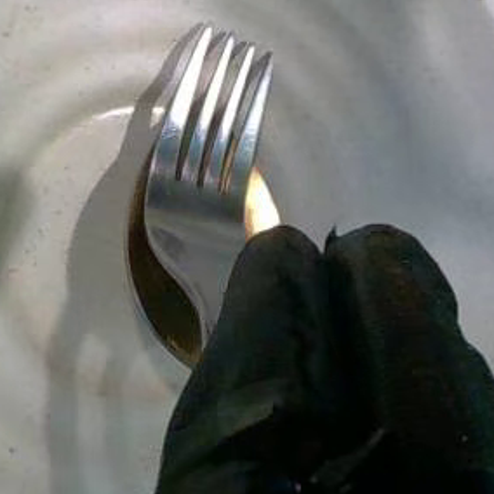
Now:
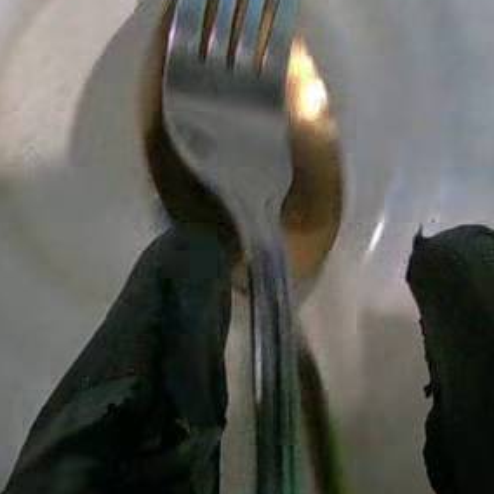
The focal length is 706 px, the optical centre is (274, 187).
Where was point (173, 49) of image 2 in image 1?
[153, 176]
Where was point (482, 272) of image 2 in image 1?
on the gripper
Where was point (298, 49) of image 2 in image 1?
[253, 178]
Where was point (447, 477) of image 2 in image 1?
on the gripper
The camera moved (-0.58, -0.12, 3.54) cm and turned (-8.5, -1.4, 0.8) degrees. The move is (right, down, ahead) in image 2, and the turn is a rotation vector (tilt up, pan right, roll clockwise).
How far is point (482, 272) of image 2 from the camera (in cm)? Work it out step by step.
Same point in image 1: it moves with the camera, so can't triangulate
Estimated depth ~ 8.5 cm
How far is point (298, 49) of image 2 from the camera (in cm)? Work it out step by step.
Same point in image 1: (253, 178)
Lens distortion: small
With the camera's turn undone = (253, 178) rotated by (8.5, 1.4, -0.8) degrees = (269, 72)
Parallax in x = 269 - 298 = -29 px
Pixels from centre = 269 - 274 = -5 px
Depth = (focal length * move right - pixels from centre * move ahead) / parallax = (706 * (-0.58) - (-5) * 3.54) / (-29) = (-409.48 - (-17.7)) / (-29) = -391.78 / (-29) = 13.5 cm
